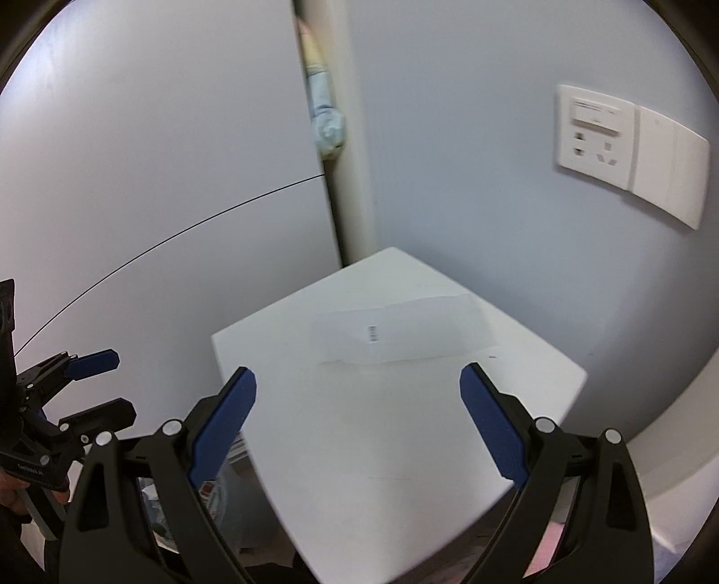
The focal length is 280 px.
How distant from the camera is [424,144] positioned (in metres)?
0.345

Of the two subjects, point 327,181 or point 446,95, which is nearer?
point 446,95

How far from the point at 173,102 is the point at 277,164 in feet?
0.686

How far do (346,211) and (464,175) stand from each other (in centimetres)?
26.2

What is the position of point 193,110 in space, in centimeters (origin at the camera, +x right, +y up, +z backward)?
(-23.5, 27.5, -27.1)

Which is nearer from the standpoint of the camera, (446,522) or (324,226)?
(446,522)

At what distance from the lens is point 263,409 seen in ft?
0.878

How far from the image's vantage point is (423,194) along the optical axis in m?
0.399

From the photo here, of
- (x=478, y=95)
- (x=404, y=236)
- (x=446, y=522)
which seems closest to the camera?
(x=446, y=522)

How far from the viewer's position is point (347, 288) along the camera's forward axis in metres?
0.410

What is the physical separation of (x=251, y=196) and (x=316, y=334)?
0.248 meters

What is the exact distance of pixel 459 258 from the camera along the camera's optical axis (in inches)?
16.08

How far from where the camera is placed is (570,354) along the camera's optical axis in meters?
0.308

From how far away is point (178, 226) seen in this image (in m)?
0.345

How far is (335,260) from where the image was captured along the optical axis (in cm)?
56.2

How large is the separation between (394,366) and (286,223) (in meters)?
0.314

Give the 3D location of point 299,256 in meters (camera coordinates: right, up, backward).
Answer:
(-0.109, 0.086, -0.508)
